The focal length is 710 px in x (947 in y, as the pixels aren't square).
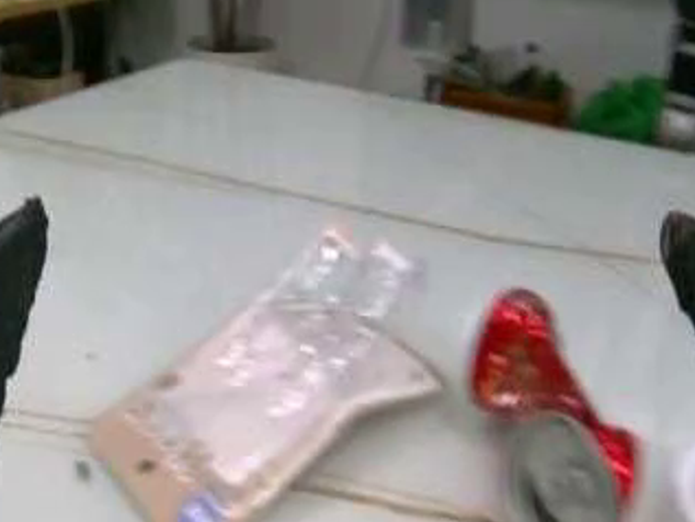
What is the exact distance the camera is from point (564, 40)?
2.46 meters

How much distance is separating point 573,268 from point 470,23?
4.958ft

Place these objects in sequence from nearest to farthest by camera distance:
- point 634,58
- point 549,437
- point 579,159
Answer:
1. point 549,437
2. point 579,159
3. point 634,58

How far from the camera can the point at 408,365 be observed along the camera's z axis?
412 mm

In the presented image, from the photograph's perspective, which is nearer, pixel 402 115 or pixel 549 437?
pixel 549 437

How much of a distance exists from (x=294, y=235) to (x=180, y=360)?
0.615 feet

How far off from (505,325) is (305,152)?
1.351 feet

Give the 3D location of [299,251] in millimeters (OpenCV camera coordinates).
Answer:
(-38, -6, 543)

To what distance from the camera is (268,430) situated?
343mm

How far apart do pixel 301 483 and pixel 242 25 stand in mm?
2604

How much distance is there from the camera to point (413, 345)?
447 mm

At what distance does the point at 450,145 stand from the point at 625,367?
37.2 centimetres

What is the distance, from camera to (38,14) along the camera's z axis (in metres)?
1.68

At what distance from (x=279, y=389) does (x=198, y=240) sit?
214 millimetres

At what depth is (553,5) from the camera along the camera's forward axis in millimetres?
2438

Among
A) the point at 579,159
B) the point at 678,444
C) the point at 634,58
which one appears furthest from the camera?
the point at 634,58

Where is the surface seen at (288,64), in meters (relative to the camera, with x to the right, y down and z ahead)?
(-0.245, -0.594, 2.844)

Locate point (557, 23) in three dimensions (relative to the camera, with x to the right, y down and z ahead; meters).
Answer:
(0.701, -0.603, 2.452)

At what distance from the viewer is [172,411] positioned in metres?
0.36

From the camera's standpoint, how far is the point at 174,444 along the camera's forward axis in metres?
0.34

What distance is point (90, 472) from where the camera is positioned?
33.6 cm

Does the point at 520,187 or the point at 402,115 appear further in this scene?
the point at 402,115

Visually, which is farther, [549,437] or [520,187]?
[520,187]
